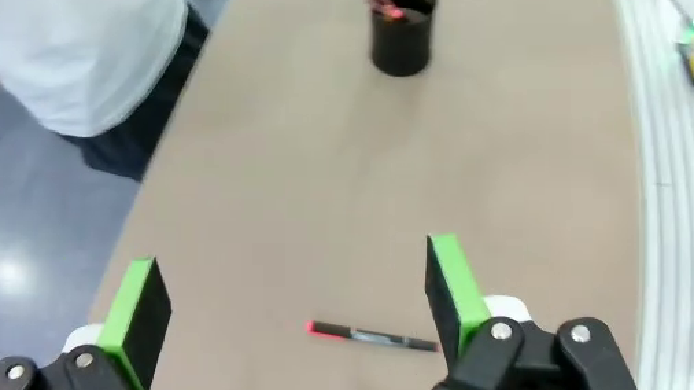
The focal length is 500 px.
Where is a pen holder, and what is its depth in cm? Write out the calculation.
Location: (399, 41)
Endpoints: (371, 22), (431, 29)
Span in the image = sqrt((431 - 371)**2 + (29 - 22)**2) = 60 px
Real span ~ 7.1 cm
Depth = focal length * real span / span in the image = 500 * 7.1 / 60 = 59.2 cm
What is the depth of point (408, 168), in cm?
55.4
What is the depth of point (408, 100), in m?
0.603
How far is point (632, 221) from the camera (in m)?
0.467
